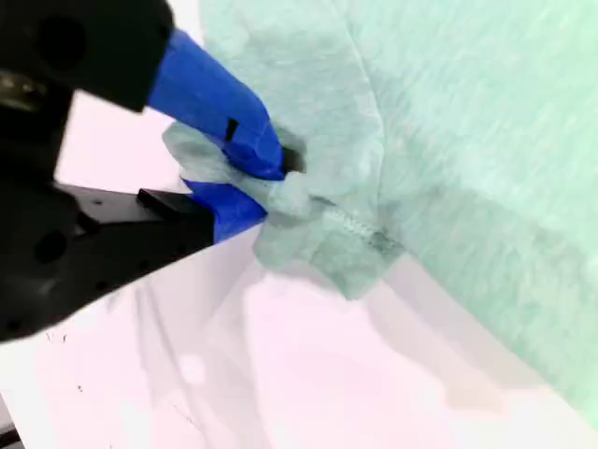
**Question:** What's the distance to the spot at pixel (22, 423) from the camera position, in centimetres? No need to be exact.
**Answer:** 19 cm

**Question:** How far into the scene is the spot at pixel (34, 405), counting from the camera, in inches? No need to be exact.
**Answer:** 7 in

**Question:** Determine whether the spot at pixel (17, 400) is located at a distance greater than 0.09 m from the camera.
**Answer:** Yes

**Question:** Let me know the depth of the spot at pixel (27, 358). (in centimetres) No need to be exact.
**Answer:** 19 cm

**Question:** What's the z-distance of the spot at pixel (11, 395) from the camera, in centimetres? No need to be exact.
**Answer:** 19 cm

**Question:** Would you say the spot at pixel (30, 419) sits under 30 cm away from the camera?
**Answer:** Yes

